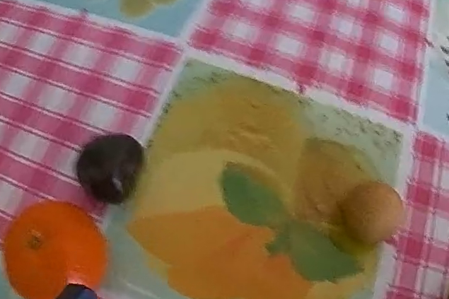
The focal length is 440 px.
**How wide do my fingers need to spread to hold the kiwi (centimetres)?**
2.7

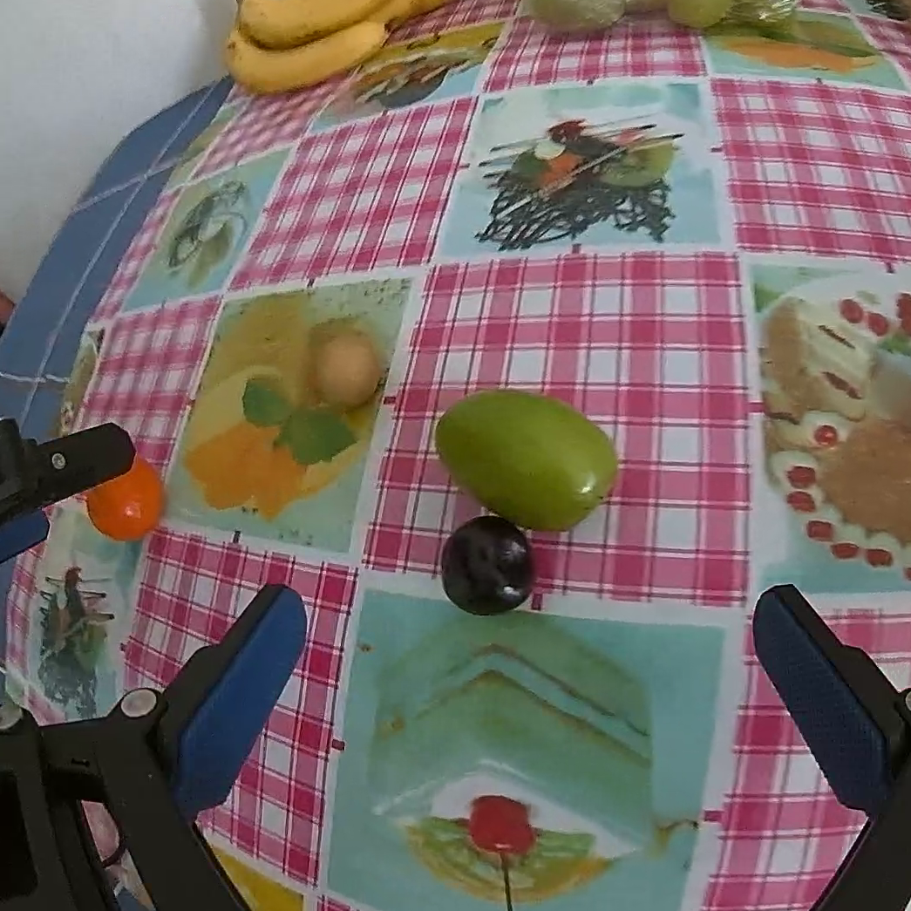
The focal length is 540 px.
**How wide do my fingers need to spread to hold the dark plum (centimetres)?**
2.6

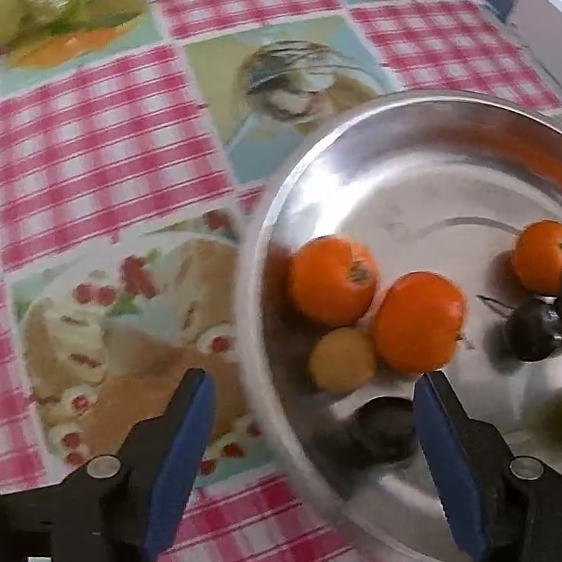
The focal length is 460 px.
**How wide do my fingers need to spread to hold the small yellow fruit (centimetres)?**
2.6

